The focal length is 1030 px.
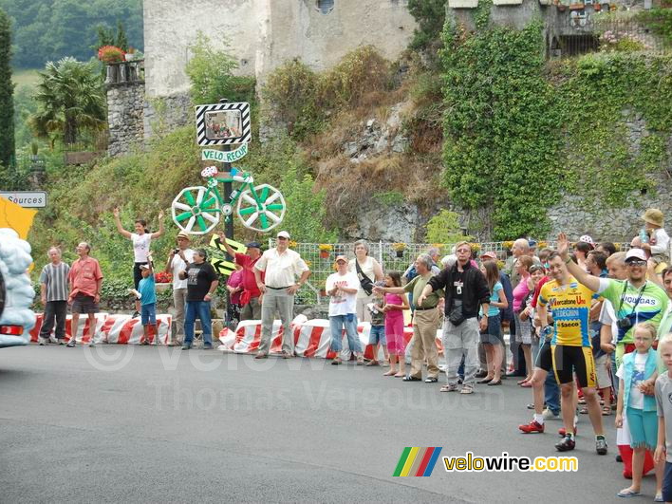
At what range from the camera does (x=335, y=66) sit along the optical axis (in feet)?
111

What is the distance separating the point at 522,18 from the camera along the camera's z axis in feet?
94.7

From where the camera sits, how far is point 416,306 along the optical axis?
14.0 metres

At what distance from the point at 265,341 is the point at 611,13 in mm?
19438

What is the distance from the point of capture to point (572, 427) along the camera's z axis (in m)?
9.76

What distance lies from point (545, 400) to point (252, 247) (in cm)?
803

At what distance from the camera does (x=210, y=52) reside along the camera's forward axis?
37.8 m

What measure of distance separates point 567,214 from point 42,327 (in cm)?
1516

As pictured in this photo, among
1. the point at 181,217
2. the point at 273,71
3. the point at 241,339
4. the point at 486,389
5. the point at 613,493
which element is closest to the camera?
the point at 613,493

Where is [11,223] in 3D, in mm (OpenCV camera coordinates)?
(-6069, -533, 19148)

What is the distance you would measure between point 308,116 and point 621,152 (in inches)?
428

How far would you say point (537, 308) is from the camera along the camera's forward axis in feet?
36.7

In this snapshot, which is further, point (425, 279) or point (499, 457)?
point (425, 279)

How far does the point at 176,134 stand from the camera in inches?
1494

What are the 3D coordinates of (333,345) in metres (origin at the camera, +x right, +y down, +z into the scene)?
(-0.04, 1.49, 16.23)

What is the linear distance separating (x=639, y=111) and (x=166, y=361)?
17.0 metres

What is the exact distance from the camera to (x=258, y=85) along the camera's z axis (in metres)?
35.9

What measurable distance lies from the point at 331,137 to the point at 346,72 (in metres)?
2.48

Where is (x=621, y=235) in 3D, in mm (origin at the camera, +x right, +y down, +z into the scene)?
(7578, -429, 27321)

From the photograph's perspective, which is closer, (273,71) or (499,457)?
(499,457)

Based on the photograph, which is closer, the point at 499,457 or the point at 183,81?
the point at 499,457

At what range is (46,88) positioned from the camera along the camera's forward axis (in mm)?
47565

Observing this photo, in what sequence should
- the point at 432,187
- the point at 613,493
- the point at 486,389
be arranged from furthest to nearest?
the point at 432,187 → the point at 486,389 → the point at 613,493
